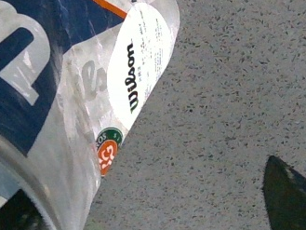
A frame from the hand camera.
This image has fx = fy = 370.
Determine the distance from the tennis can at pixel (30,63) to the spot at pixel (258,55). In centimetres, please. 19.9
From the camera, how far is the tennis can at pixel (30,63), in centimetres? 8.5
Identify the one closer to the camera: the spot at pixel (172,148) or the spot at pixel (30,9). spot at pixel (30,9)
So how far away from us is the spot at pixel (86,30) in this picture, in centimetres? 12.1
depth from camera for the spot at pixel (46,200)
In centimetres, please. 7.7
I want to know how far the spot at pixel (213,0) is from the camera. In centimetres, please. 24.3
